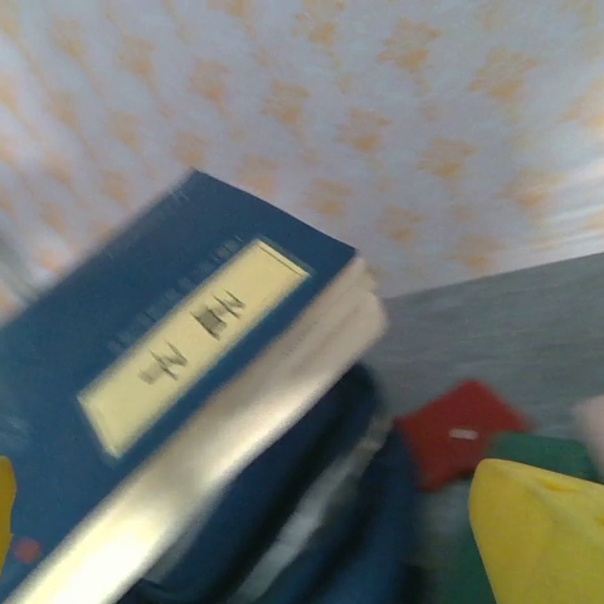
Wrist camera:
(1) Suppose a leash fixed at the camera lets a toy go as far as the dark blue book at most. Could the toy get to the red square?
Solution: no
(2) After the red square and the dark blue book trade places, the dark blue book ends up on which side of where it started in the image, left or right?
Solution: right
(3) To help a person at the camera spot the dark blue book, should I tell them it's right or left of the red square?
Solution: left
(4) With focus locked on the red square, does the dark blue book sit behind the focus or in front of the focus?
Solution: in front of the focus
